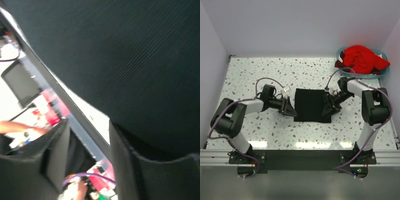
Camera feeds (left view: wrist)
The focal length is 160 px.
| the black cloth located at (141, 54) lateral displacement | 0.027m to the right |
